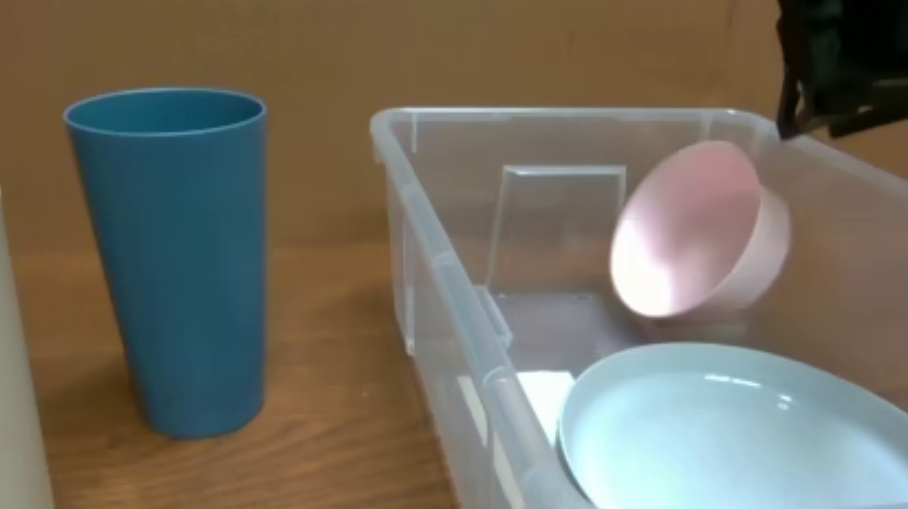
1. Let's figure out how wide the small round pink bowl is. (Unit: millimeters) Number only.
105
2. What distance is there between the container at pixel <510, 177> and the small round pink bowl at pixel <701, 243>? (Unit: millimeters) Number only.
132
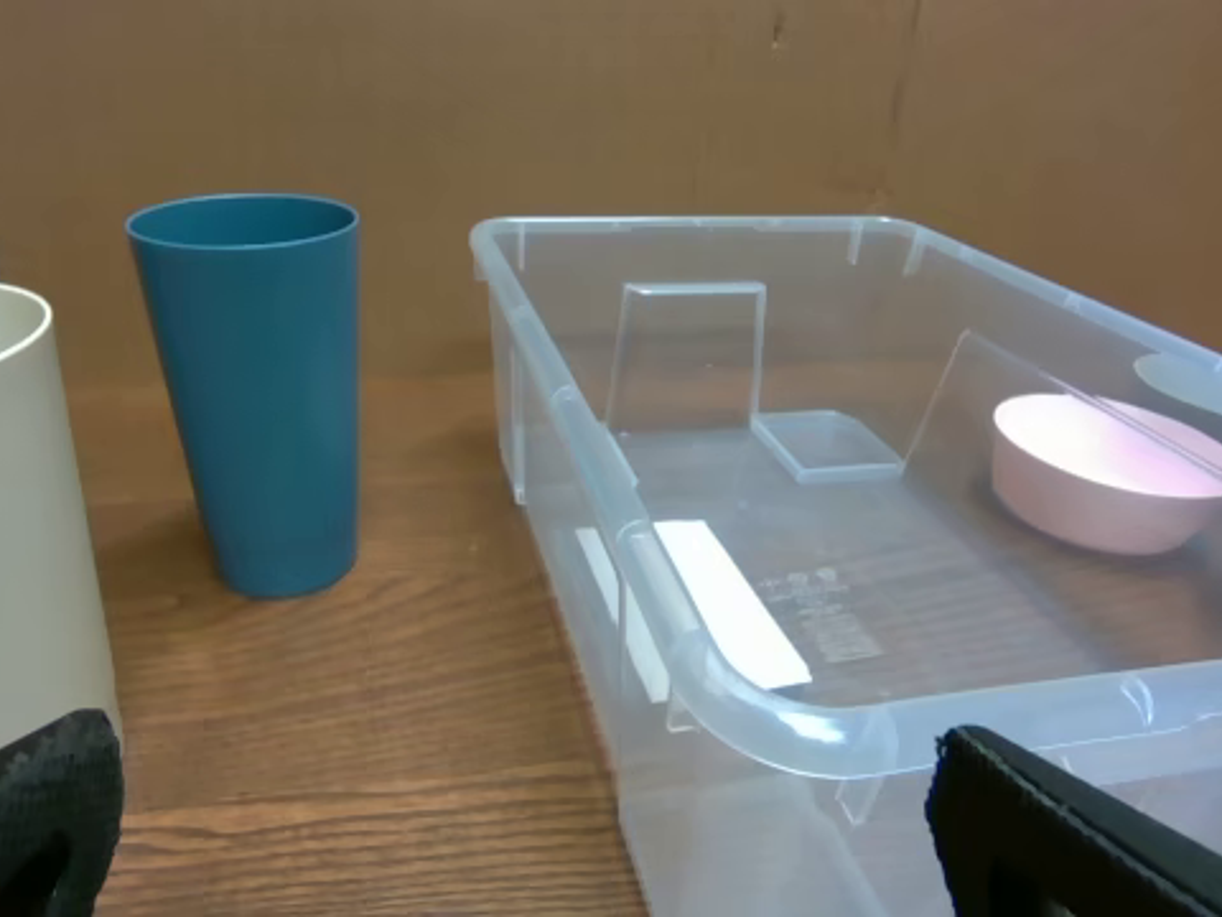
3. What distance is there between the small round pink bowl at pixel <1098, 485> and the container at pixel <759, 368>? (Unit: millimeters) Number only.
203
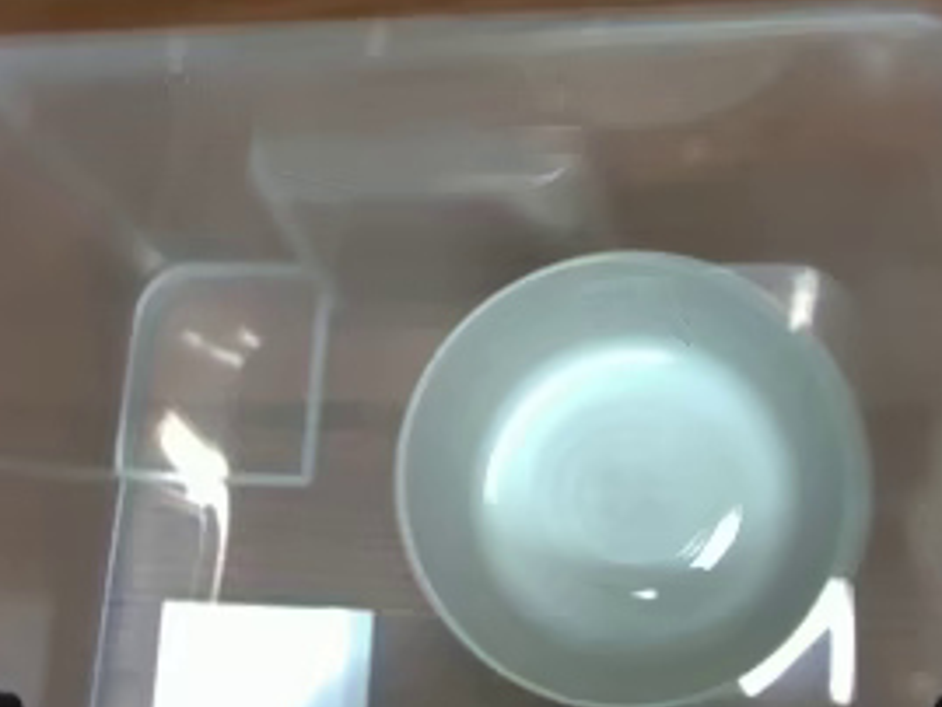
4. What distance is there between the bowl at pixel <628, 470> and the container at pixel <176, 229>? (Unit: millimeters) Number only.
163
